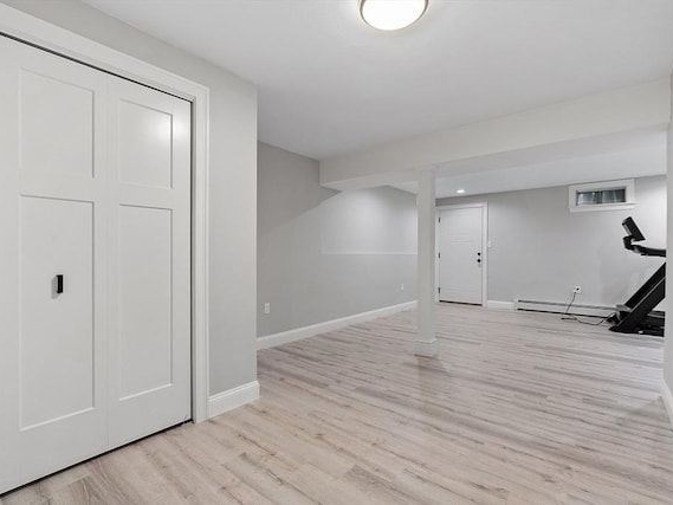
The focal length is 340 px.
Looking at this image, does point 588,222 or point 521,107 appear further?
point 588,222

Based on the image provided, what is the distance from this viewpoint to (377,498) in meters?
1.50

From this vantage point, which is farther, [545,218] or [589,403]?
[545,218]

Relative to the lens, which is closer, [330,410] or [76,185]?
[76,185]

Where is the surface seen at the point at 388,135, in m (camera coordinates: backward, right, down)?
(-3.56, 0.55, -1.24)

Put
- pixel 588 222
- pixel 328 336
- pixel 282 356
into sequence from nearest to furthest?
1. pixel 282 356
2. pixel 328 336
3. pixel 588 222

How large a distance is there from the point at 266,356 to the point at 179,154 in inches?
90.4

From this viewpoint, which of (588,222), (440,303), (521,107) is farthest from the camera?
(440,303)

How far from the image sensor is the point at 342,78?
243 centimetres

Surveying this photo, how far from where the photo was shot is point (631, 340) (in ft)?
13.8

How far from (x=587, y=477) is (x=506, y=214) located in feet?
19.0

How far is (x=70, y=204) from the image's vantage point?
5.59ft

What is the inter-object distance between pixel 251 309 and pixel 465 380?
75.2 inches

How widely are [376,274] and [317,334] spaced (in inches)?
68.8

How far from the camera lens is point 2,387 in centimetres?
151

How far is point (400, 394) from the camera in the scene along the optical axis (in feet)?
8.60

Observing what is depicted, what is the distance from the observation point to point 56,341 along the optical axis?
1661mm

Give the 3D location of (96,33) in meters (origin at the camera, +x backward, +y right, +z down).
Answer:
(-1.75, -1.24, -1.13)

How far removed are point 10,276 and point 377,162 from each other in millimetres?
3320

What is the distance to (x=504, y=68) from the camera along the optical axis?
2.26 metres

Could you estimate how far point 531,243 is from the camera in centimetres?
641

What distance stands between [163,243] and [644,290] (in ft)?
20.3

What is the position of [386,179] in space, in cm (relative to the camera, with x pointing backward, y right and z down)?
(-425, 63, -92)
